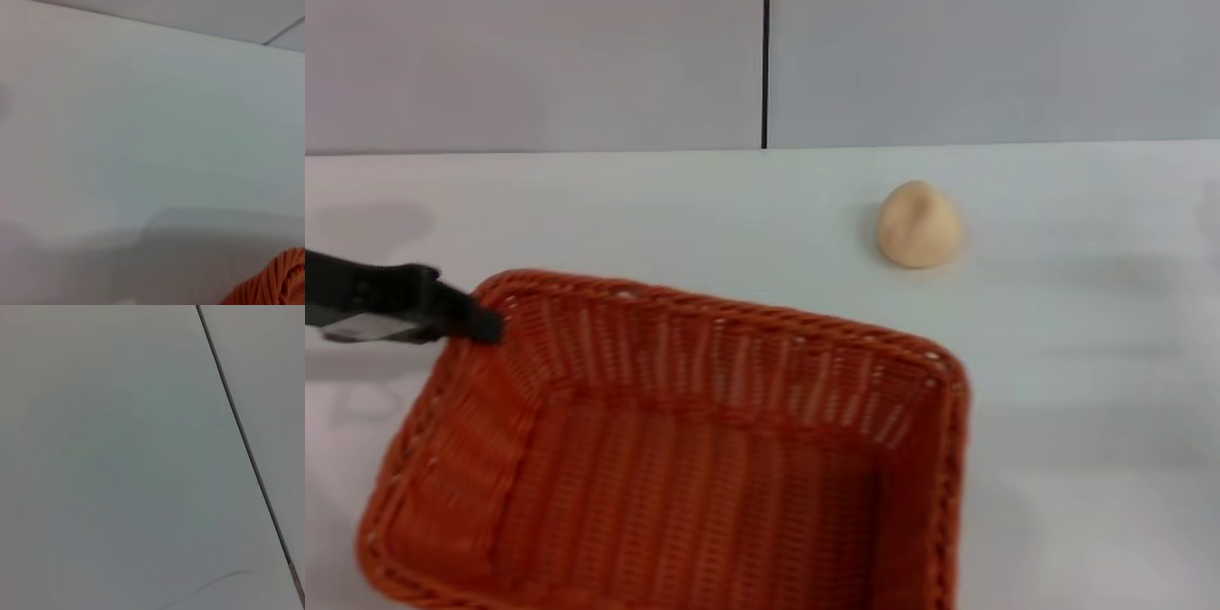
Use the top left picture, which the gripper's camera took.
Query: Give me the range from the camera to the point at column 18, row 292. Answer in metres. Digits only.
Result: 0.21
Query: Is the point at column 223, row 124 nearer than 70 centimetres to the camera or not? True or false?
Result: True
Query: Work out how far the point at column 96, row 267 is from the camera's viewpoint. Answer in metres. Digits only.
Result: 0.24
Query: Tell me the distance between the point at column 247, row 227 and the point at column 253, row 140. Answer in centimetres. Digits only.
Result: 8
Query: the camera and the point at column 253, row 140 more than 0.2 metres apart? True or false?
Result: True
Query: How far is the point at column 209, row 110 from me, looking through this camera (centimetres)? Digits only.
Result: 33
